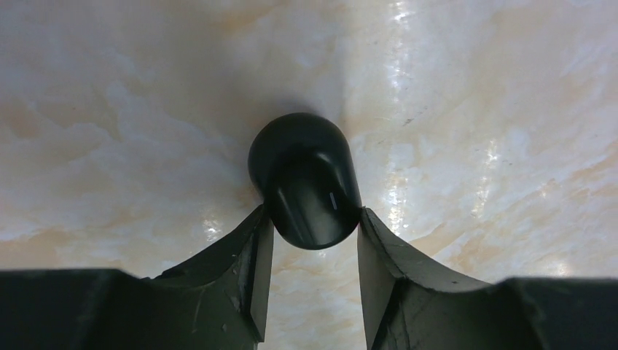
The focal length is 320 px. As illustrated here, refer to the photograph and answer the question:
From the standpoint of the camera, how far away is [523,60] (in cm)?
13.5

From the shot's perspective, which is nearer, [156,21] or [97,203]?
[156,21]

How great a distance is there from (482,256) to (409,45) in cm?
17.7

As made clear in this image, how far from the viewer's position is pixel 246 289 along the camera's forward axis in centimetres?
9.1

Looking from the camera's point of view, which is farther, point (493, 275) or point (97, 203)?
point (493, 275)

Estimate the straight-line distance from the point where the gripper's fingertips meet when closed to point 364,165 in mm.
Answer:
34

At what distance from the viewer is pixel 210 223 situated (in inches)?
5.90

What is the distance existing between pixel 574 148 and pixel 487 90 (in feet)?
0.278

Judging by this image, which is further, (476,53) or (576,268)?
(576,268)

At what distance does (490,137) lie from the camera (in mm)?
158

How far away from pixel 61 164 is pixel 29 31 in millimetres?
47

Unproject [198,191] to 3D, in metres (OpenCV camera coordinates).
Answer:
(-0.050, 0.007, 0.137)

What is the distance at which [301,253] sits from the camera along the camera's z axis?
17.9 cm

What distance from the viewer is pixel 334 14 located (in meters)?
0.106

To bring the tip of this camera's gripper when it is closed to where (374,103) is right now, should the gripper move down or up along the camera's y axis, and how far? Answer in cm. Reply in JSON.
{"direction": "up", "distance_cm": 4.9}

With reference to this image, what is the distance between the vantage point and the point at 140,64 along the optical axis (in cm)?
10.2

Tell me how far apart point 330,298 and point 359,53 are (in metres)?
0.164

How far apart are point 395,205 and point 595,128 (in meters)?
0.119

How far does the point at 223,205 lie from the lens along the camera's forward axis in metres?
0.145

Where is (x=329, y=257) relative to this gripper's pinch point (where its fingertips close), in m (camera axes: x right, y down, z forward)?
(0.009, 0.029, 0.038)

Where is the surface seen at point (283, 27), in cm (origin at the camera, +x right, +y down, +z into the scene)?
(-1.0, -4.9, 10.5)

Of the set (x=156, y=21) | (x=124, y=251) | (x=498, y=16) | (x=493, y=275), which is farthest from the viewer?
(x=493, y=275)

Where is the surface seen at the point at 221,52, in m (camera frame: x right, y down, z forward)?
(-0.031, -0.041, 0.105)

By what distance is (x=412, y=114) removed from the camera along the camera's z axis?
138 millimetres

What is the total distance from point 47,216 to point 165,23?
0.312ft

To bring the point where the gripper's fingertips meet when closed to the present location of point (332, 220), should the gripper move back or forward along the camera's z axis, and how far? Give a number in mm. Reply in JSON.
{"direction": "back", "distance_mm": 20}

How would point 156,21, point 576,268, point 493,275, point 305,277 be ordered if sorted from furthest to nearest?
point 576,268 > point 493,275 > point 305,277 > point 156,21
